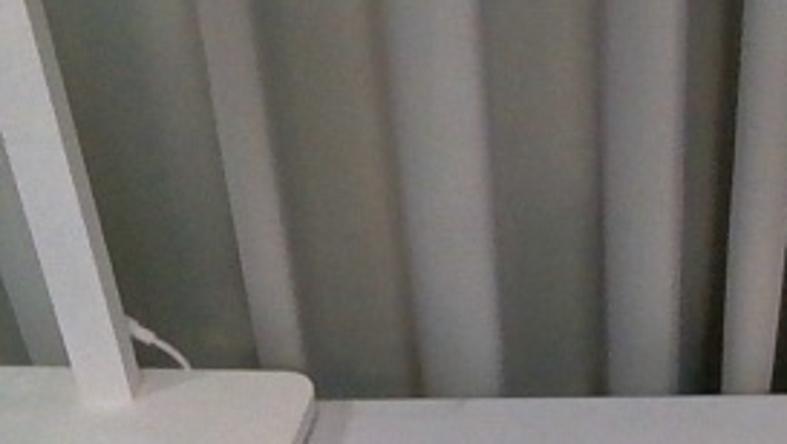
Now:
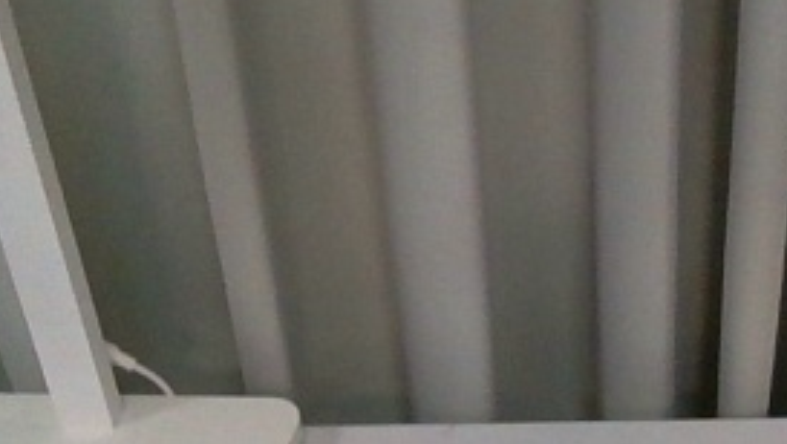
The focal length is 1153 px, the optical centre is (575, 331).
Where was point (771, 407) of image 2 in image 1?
[773, 385]
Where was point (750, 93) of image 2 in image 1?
[755, 76]
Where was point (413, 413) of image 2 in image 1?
[424, 390]
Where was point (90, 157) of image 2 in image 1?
[111, 137]
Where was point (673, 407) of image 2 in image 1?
[677, 385]
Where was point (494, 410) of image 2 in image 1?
[503, 388]
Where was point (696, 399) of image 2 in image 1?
[699, 377]
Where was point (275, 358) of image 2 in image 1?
[289, 336]
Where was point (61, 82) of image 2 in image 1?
[84, 63]
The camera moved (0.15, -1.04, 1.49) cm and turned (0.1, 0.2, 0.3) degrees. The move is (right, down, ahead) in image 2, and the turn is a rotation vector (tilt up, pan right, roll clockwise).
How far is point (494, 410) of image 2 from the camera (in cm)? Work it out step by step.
Same point in image 1: (503, 388)
Lens distortion: small
With the camera's turn undone = (503, 388) rotated by (-0.1, -0.2, -0.3) degrees = (499, 390)
Disparity in y = 390 - 410 = -20 px
Pixels from centre = 390 - 331 = 59 px
Depth = (focal length · move down - pixels from centre · move ahead) / disparity = (1153 · (-1.04) - 59 · 1.49) / (-20) = (-1199.12 - 87.91) / (-20) = -1287.03 / (-20) = 64.4 cm
